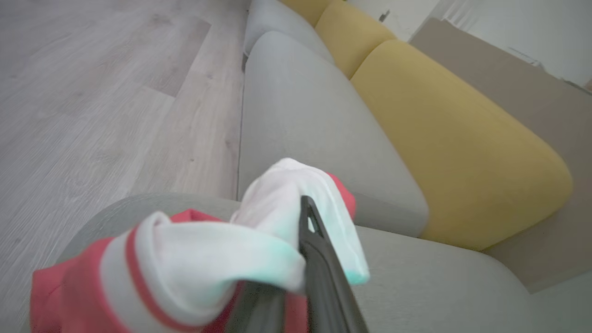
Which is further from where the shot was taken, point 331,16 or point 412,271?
point 331,16

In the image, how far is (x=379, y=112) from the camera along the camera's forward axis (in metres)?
1.19

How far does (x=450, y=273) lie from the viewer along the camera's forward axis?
514 millimetres

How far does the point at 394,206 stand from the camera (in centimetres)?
64.1

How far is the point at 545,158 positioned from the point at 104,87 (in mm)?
1446

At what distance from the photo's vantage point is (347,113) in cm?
87.0

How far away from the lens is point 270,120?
66.2 centimetres

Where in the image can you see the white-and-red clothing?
(208, 263)

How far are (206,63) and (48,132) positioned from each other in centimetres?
94.4

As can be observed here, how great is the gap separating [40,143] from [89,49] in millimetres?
576

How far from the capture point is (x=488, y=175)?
2.234 feet

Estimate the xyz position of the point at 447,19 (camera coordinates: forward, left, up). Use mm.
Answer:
(1634, -1095, 1062)

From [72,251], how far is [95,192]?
1.505 feet

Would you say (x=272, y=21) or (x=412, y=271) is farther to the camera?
(x=272, y=21)

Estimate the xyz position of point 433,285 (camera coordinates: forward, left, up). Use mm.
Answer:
(447, -269, -233)

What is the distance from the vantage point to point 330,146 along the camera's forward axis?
62.1cm

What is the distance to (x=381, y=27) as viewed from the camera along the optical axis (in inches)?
61.13

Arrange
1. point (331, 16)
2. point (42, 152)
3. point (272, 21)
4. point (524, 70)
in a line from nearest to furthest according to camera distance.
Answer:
1. point (42, 152)
2. point (524, 70)
3. point (272, 21)
4. point (331, 16)
